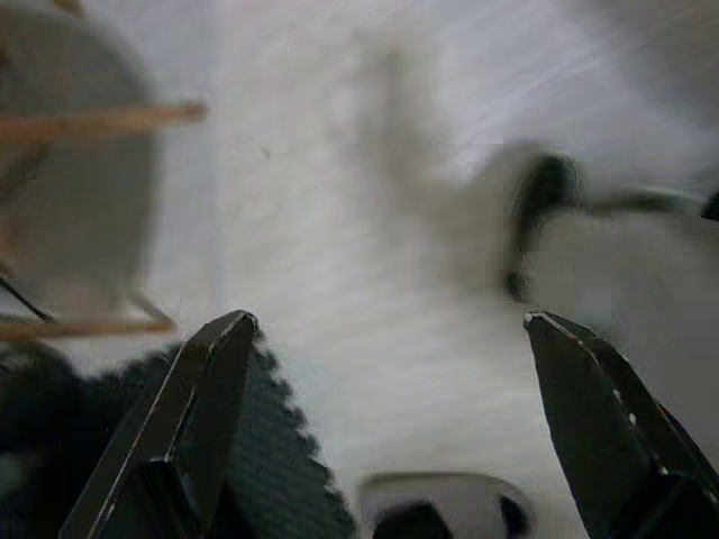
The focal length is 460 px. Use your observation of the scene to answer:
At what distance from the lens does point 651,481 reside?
6.7cm

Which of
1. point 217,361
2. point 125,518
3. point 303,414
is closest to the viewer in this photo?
point 125,518

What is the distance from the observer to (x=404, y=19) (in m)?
0.561

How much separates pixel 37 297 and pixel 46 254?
8.8cm

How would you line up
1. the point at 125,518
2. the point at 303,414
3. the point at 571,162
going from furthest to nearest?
the point at 303,414 > the point at 571,162 > the point at 125,518

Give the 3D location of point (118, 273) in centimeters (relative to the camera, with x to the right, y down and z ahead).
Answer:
(-44.6, 0.9, 83.1)

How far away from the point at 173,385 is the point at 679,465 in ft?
0.257

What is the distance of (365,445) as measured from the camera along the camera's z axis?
0.786 m

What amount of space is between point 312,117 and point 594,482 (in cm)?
60.6

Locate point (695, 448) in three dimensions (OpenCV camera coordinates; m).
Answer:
(0.049, 0.027, 0.068)

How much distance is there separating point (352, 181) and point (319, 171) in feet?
0.161

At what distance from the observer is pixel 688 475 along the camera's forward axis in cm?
6.4

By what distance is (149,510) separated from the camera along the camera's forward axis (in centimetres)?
6.6

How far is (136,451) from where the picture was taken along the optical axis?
66 millimetres

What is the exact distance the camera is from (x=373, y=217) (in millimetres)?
643

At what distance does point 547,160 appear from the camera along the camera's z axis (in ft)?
1.886

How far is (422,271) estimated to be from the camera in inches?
25.52

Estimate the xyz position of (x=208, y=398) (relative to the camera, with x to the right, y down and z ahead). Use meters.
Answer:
(-0.027, 0.022, 0.079)

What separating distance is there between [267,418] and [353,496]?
8.25 inches

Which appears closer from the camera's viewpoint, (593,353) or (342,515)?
(593,353)

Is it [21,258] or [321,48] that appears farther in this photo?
[21,258]

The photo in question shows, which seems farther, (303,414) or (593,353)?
(303,414)

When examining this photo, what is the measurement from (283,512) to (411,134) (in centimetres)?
71.0
